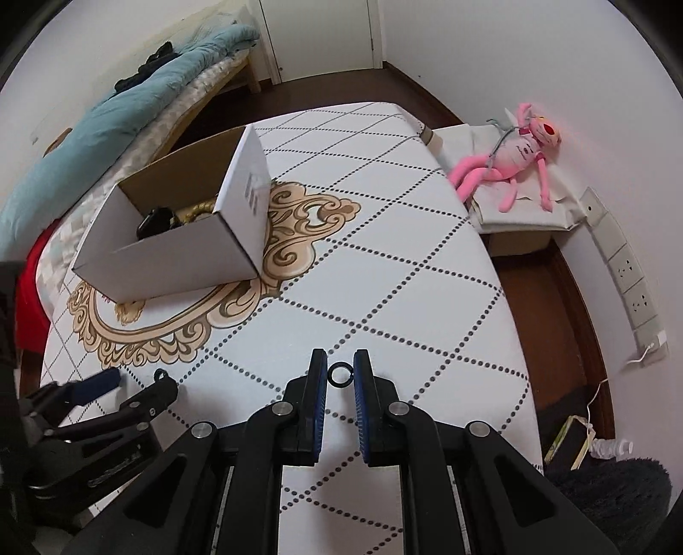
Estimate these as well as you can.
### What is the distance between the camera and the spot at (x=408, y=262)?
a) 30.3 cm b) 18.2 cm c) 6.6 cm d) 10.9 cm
b

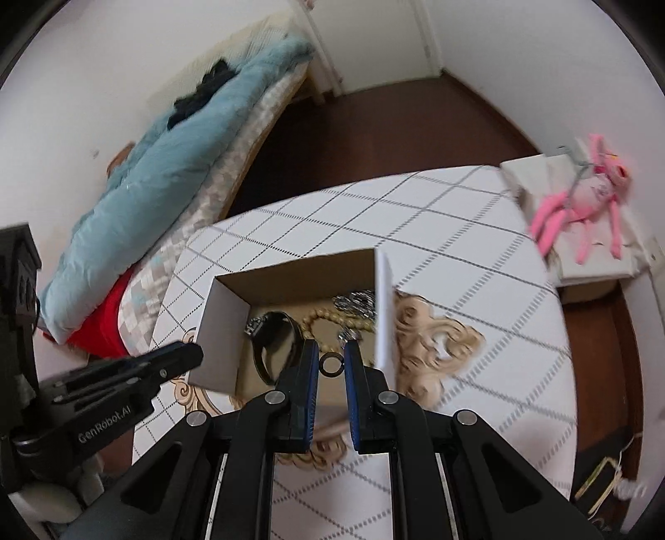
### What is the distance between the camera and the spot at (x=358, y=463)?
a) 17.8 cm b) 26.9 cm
a

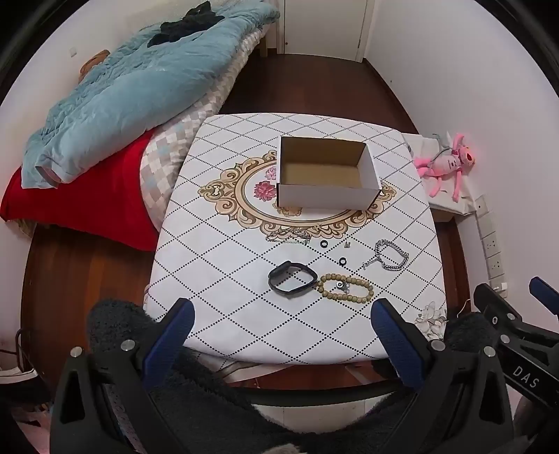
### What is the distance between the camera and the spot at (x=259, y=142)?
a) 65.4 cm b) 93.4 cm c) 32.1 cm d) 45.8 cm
d

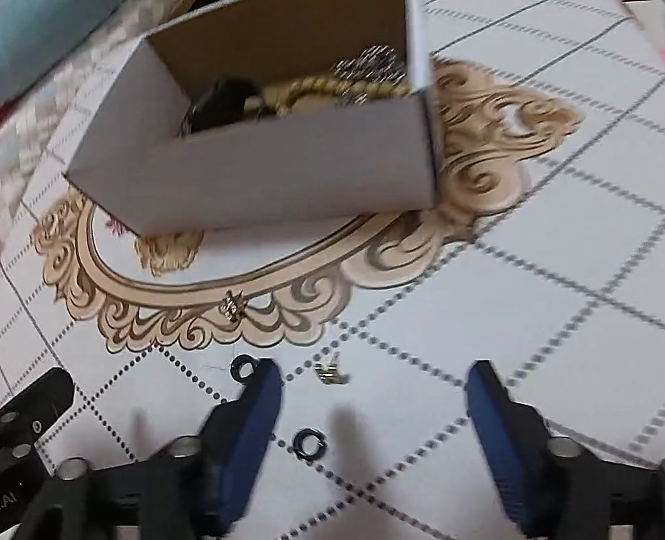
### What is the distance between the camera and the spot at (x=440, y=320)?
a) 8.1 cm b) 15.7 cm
b

